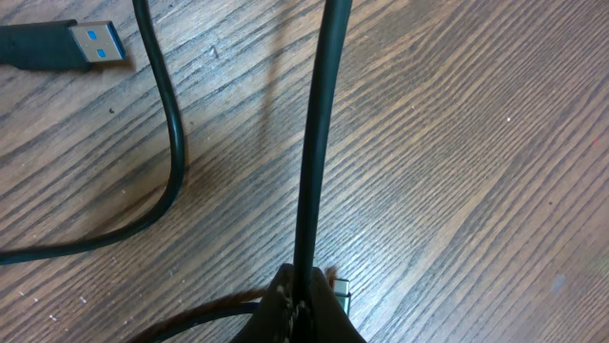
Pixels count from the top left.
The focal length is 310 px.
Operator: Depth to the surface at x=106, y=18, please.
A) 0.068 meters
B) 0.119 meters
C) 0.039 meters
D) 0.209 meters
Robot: B
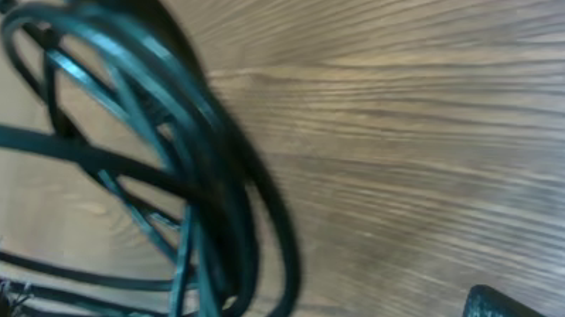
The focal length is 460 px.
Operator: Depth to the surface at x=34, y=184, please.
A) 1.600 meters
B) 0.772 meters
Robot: B
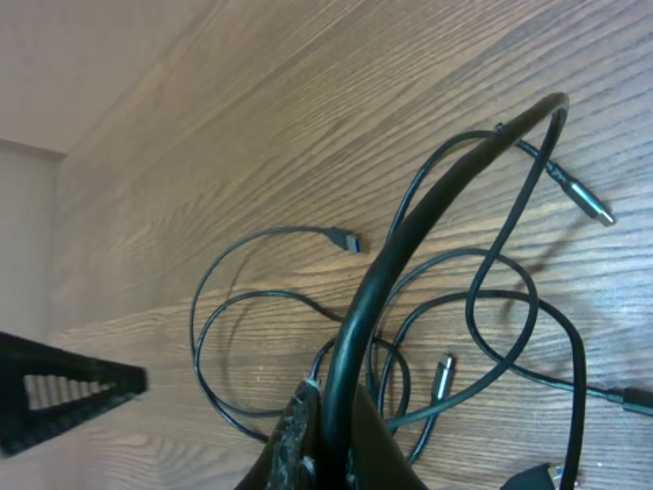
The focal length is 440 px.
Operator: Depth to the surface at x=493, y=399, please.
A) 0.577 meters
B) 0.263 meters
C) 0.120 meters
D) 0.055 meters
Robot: B
